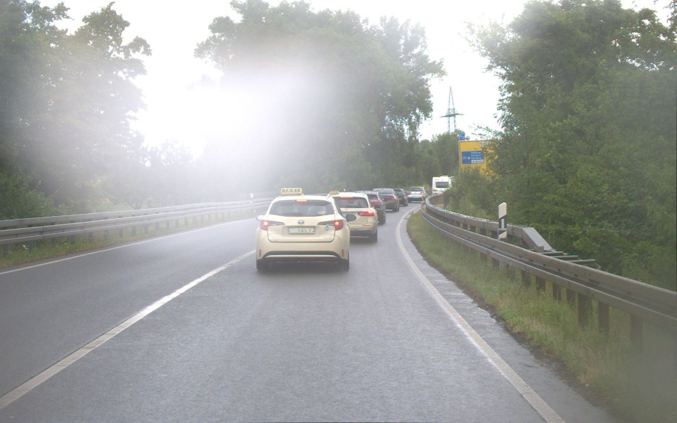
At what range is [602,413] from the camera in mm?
8381

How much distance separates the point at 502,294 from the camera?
16.5m

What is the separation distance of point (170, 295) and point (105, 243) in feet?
51.8

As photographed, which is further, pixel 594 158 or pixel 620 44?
pixel 620 44

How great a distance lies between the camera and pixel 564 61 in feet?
116

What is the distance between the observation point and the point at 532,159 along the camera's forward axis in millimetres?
35261

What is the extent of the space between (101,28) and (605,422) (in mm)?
36117

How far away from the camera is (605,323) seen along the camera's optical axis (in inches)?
502

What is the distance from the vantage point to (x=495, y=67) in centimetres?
4137

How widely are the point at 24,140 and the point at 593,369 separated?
33.8 metres

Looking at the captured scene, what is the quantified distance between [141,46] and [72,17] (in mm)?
3347

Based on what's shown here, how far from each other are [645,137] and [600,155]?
8.15 feet

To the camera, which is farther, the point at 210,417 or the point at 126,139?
the point at 126,139

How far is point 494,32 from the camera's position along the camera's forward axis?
40986 mm

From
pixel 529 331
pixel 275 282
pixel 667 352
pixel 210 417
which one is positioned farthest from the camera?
pixel 275 282

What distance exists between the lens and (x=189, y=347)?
38.7 ft

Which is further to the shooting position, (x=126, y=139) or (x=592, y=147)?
(x=126, y=139)

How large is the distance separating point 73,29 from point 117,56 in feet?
13.3

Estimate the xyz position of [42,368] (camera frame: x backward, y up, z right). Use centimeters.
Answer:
(-1038, -138, -253)

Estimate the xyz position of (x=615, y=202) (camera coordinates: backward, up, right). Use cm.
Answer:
(-1784, 7, 413)

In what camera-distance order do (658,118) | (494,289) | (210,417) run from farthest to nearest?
(658,118), (494,289), (210,417)

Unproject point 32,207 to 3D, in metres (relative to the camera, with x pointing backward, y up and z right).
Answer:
(-33.61, -0.02, -8.45)

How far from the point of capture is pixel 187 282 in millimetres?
19675
